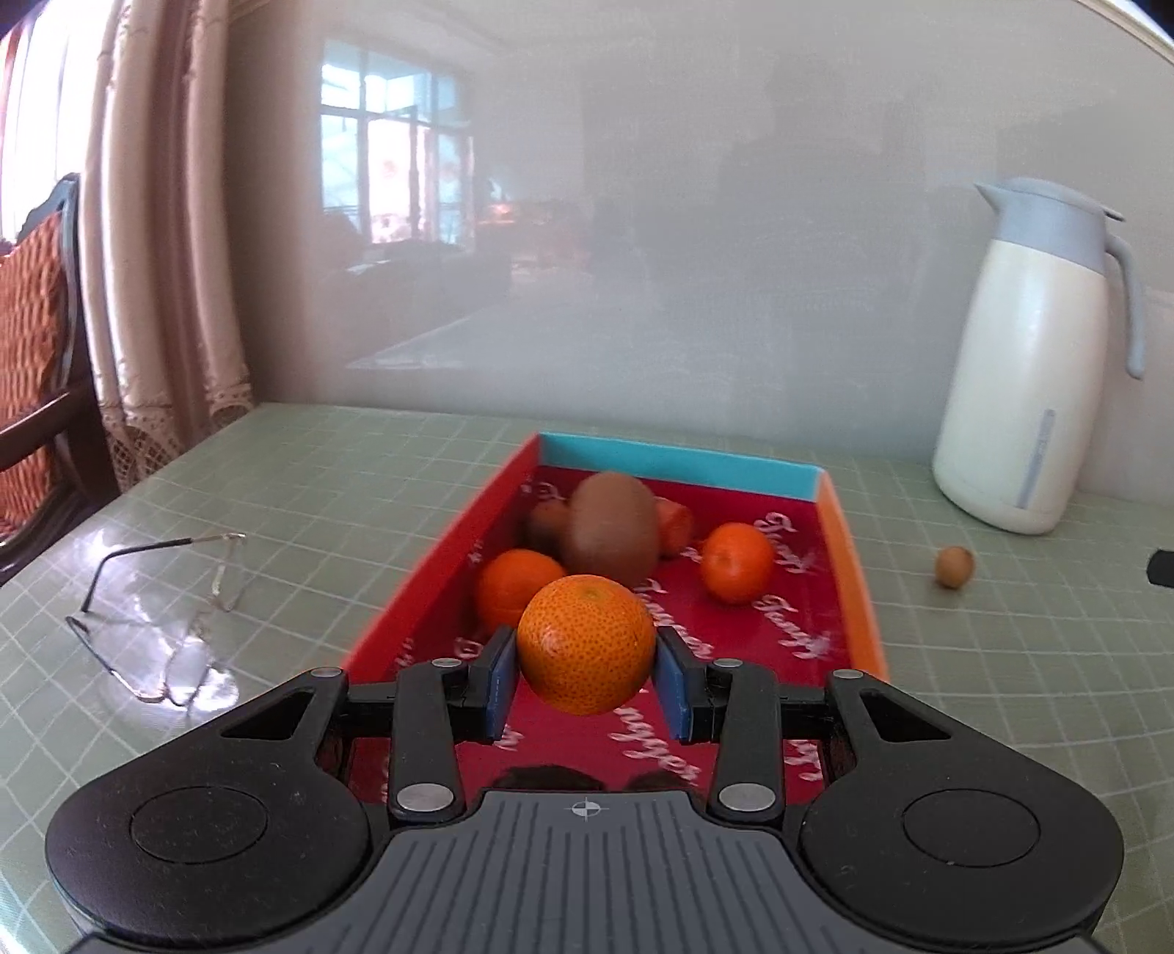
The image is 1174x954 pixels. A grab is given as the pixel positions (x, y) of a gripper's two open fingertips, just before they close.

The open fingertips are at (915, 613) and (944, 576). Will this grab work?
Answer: No

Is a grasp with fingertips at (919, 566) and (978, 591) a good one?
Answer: Yes

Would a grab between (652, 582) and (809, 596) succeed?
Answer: No

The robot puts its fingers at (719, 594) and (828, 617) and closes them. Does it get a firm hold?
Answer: No

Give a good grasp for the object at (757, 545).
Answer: [[678, 575], [785, 592]]

